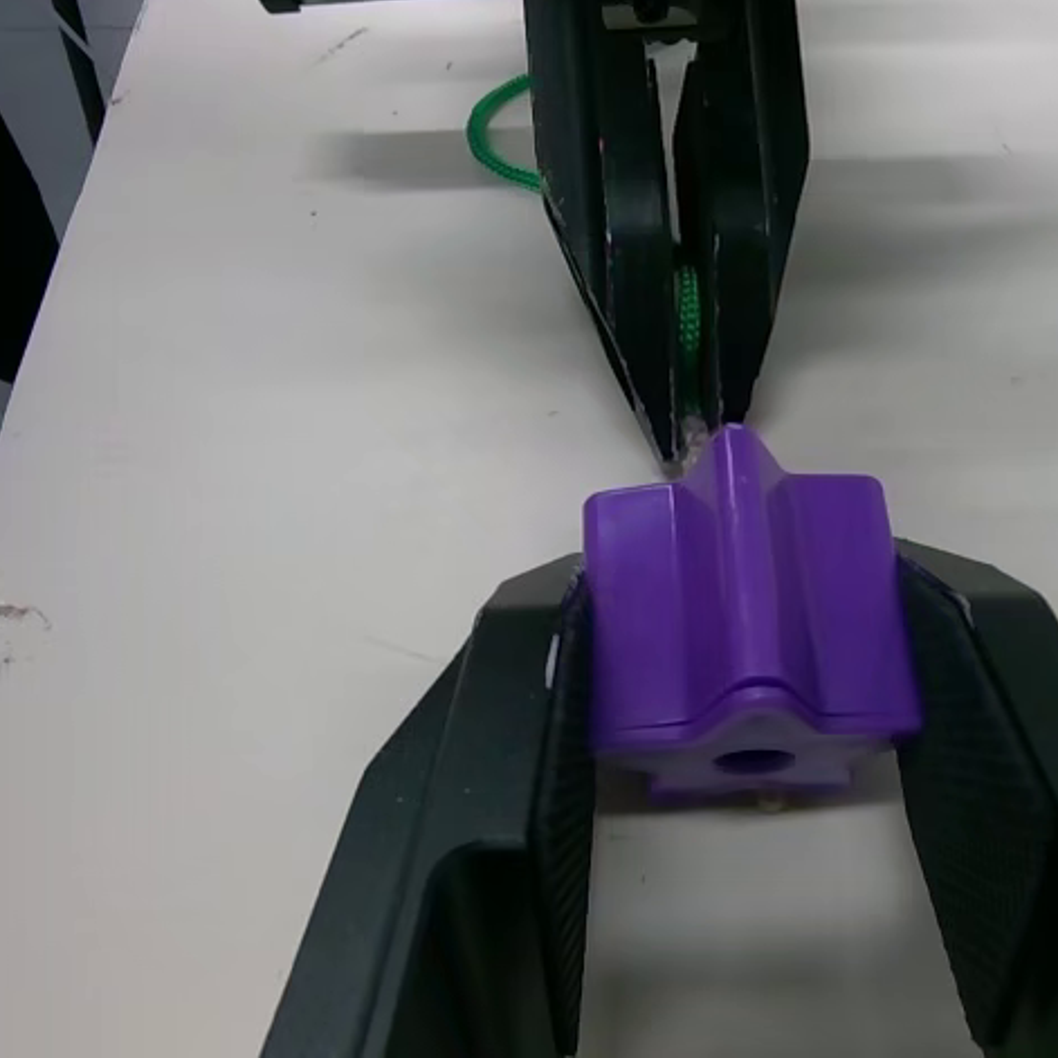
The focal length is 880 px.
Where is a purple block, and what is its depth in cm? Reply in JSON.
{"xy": [749, 648], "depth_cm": 7.2}
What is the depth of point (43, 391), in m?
0.121
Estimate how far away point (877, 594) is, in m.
0.084
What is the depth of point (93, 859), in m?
0.089
